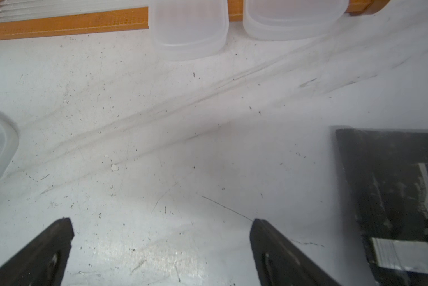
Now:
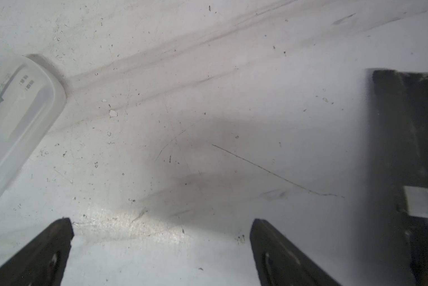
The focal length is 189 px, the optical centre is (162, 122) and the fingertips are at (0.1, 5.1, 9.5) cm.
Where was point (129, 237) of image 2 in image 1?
out of view
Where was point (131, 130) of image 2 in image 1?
[130, 183]
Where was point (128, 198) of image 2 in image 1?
[128, 248]
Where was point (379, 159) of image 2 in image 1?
[351, 209]
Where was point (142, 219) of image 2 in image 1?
[142, 268]
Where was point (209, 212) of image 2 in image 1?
[202, 261]
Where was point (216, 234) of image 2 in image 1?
[209, 283]
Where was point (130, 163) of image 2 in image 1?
[129, 213]
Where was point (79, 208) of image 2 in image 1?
[84, 258]
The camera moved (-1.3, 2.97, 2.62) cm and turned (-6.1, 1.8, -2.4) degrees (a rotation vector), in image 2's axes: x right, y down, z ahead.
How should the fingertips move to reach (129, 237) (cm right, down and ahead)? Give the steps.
Match in image 1: out of view, so can't triangulate
Depth by eye ≈ 16.4 cm
Right of the camera ≈ -2.9 cm
Down from the camera ≈ 9.4 cm
Offset = (right, down, depth) - fingertips = (-2.9, 9.4, 16.4) - (0.1, 5.1, 9.5) = (-3.0, 4.3, 6.9) cm
Between the fingers? no
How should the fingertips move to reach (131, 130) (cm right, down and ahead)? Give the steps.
Match in image 1: (130, 183)
Lens distortion: small, but non-square pixels can throw off triangulation
Depth by eye ≈ 17.4 cm
Right of the camera = (x - centre x) * depth / focal length = (131 - 162) * 17.4 / 189 = -2.9 cm
Down from the camera = (y - centre y) * depth / focal length = (130 - 122) * 17.4 / 189 = 0.7 cm
Offset = (right, down, depth) - fingertips = (-2.9, 0.7, 17.4) - (0.1, 5.1, 9.5) = (-3.0, -4.4, 7.9) cm
Between the fingers? no
